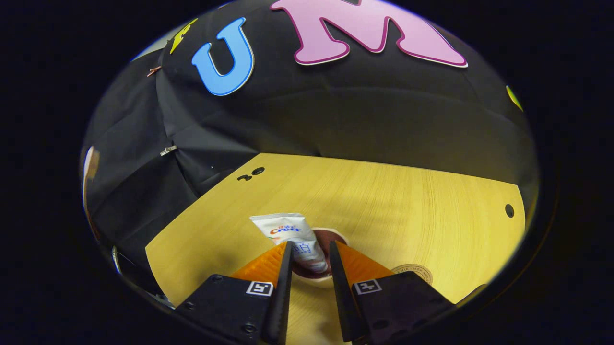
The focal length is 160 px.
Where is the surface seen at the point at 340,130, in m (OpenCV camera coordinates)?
(0.089, -0.141, 0.386)

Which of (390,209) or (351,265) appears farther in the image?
(390,209)

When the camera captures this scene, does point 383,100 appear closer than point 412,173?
Yes

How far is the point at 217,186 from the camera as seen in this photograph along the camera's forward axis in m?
0.578

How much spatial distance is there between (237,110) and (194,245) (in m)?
0.515

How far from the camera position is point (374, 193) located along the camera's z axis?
0.329 metres

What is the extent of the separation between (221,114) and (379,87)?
570mm

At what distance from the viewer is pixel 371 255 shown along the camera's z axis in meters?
0.208

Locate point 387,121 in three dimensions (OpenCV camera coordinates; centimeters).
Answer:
(18.6, -14.5, 30.1)

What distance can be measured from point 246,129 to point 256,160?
17.7 centimetres

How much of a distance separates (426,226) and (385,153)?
0.246m

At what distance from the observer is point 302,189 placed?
0.408m

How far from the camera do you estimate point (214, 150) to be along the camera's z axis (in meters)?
0.688

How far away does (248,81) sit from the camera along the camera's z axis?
343 millimetres

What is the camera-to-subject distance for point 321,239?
0.172 meters

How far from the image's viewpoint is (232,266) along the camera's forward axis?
23.7 centimetres

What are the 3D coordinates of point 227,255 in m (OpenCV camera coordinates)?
(-0.174, 0.194, 0.263)

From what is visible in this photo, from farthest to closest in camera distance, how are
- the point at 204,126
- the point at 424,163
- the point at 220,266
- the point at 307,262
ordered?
the point at 204,126, the point at 424,163, the point at 220,266, the point at 307,262

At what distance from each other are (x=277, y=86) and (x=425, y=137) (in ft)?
1.314

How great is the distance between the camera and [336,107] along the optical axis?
332 mm

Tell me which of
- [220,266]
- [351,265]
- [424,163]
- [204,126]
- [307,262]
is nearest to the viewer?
[351,265]

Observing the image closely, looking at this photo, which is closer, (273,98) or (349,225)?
(349,225)

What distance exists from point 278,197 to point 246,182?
0.188 metres
